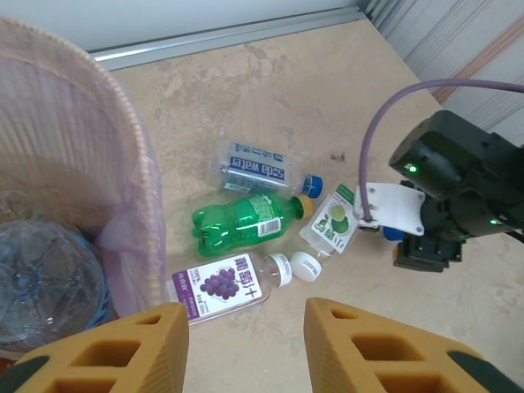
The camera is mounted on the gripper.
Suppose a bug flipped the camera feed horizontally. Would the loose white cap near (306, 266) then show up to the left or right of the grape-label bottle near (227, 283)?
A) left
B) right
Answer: A
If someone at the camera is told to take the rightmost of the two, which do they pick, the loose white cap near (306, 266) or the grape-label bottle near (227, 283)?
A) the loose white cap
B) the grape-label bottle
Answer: A
